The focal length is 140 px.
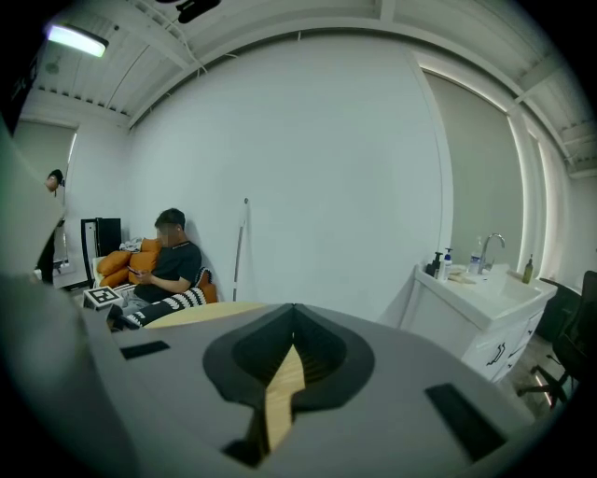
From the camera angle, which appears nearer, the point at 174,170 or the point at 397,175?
the point at 397,175

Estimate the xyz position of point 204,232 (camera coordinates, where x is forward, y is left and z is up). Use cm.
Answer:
(90.9, 67.9, 3.6)

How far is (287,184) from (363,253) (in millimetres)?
542

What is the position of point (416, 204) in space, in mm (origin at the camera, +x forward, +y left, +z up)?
(596, -605, 171)

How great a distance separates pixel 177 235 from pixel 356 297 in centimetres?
119.3

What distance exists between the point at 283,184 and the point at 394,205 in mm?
594

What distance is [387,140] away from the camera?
0.588 metres

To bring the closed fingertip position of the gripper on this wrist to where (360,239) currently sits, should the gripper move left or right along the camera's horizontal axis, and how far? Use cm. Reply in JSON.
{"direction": "right", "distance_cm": 31.9}

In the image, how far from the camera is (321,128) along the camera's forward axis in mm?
660

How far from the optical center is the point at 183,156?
0.907 m

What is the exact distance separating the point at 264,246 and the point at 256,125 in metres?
0.772

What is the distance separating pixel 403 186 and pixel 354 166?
0.276 metres

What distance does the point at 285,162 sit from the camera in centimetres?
72.6

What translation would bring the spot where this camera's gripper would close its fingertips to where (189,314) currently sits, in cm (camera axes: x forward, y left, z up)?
(24.9, 34.5, -19.3)

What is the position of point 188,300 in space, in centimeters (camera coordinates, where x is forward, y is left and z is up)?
(67.4, 65.3, -36.9)

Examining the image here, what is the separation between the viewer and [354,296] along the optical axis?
724mm

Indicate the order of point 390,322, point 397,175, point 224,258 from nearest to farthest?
point 397,175
point 390,322
point 224,258

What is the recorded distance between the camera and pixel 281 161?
731 millimetres

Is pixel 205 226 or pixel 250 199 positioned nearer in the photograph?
pixel 250 199

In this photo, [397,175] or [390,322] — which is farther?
[390,322]

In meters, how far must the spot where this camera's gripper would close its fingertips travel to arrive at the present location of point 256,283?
0.826

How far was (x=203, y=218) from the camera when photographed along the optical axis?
89.9 cm

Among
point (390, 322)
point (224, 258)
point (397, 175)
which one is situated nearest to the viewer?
point (397, 175)

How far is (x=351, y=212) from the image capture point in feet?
2.233

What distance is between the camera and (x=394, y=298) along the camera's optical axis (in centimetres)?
67.3

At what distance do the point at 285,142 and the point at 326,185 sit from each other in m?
0.346

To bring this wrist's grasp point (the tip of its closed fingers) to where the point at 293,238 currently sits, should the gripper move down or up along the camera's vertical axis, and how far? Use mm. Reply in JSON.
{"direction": "up", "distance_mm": 50}
